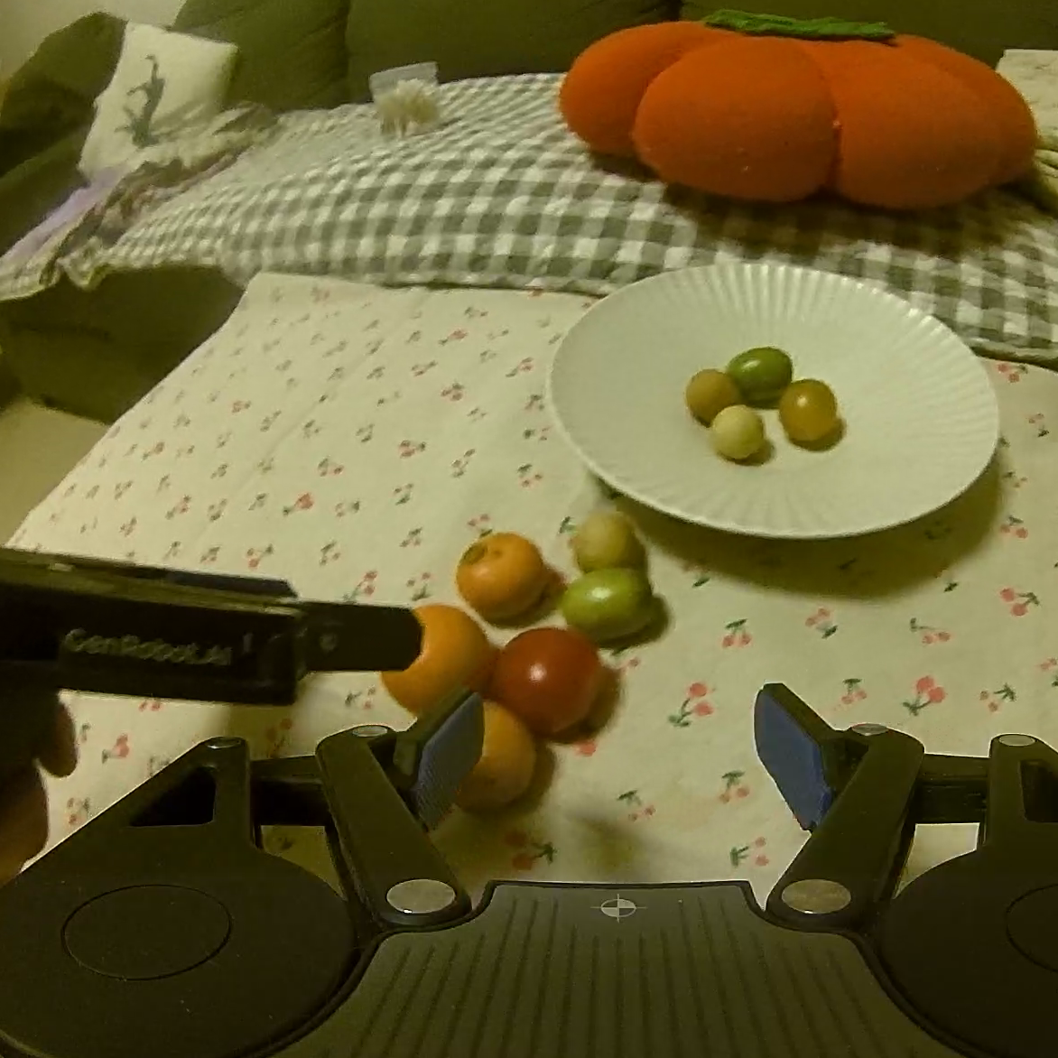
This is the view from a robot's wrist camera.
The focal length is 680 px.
If this photo were printed and then turned round through a full circle, which side would the orange pumpkin-shaped cushion at (902,123) be on, right or left?
a. right b. left
Answer: a
To spot the orange pumpkin-shaped cushion at (902,123) near the end of an edge-to-edge sweep of the photo, should the sweep begin at the left or right edge?
a. left b. right
Answer: a
To push the white plate at (917,400) out of the shot without it ever being centred, should the camera turn right or left?
a. left b. right
Answer: a
Would a sticker reading 'bigger of the pair' be misplaced if it went on the green fruit at (611,604) rather than the orange pumpkin-shaped cushion at (902,123)?
a. no b. yes
Answer: b
